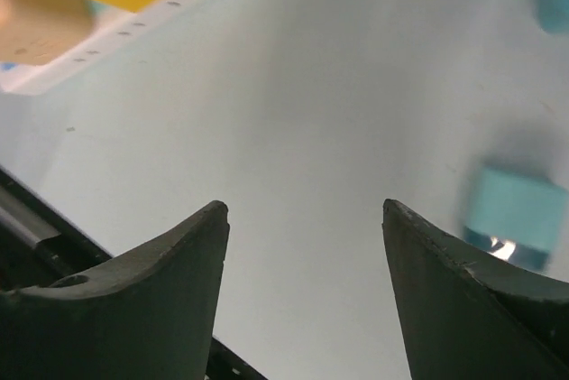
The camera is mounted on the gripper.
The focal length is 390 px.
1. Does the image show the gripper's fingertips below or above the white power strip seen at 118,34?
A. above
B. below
B
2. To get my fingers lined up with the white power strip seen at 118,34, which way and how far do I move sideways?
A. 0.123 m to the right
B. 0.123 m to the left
B
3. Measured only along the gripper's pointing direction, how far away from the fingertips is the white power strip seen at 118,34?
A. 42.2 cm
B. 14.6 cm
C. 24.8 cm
B
